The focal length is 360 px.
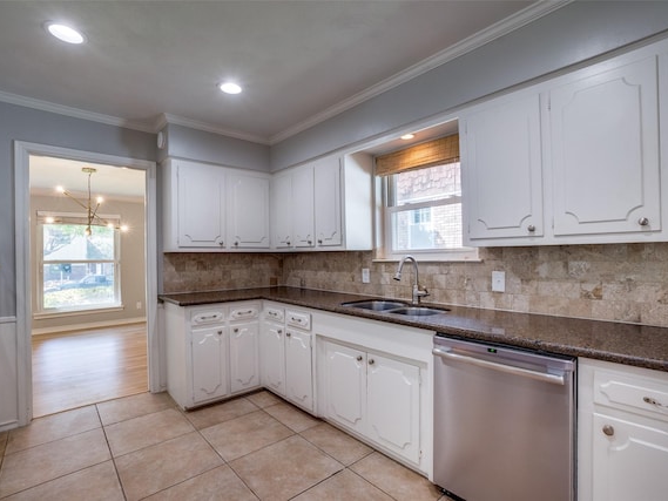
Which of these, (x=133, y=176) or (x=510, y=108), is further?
(x=133, y=176)

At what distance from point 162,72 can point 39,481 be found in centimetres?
256

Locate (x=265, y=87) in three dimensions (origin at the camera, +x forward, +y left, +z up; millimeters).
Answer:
(2629, 493, 1190)

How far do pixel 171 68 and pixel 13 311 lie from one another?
2131mm

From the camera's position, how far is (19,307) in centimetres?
274

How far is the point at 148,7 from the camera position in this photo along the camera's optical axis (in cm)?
178

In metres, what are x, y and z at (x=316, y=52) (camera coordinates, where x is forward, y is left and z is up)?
(2.17, 0.10, 1.20)

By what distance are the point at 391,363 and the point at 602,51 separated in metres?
1.85

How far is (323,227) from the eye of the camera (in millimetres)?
3133

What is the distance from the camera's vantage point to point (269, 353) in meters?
3.18

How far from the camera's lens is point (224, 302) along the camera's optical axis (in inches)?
120

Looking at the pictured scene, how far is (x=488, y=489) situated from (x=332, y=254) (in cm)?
224

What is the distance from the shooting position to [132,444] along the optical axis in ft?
8.06

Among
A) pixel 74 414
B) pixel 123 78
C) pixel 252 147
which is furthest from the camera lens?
pixel 252 147

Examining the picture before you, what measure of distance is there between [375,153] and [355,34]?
3.47ft

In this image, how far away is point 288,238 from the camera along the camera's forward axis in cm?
356

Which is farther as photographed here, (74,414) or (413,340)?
(74,414)

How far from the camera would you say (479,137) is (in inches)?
78.9

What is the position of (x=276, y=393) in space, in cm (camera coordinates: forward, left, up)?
(313, 50, -125)

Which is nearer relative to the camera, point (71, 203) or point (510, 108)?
point (510, 108)

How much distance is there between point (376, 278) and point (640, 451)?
1.97 m

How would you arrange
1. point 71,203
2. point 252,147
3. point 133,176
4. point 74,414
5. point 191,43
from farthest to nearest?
1. point 71,203
2. point 133,176
3. point 252,147
4. point 74,414
5. point 191,43

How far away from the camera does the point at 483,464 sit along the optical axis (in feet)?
5.40
